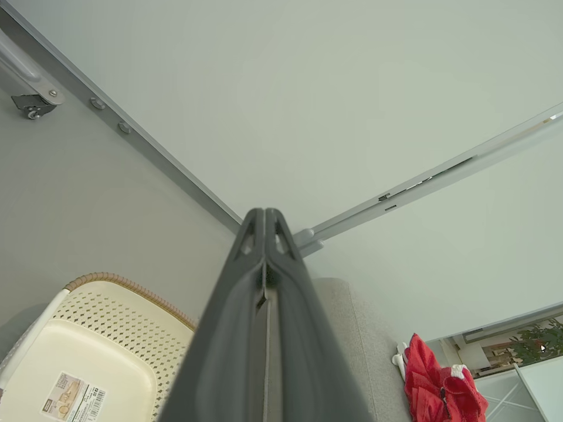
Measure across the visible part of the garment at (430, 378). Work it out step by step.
True span ≈ 11.6 cm
Edges: (405, 378), (472, 378)
Apparent span = 472 - 405 = 67 px
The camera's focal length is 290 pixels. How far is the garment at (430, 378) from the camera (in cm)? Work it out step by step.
Depth = focal length * true span / apparent span = 290 * 11.6 / 67 = 50.2 cm
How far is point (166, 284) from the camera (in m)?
0.64
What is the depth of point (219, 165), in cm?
77.1
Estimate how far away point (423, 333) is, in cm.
130.6
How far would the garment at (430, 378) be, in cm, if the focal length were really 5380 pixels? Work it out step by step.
Depth = focal length * true span / apparent span = 5380 * 11.6 / 67 = 931.5 cm
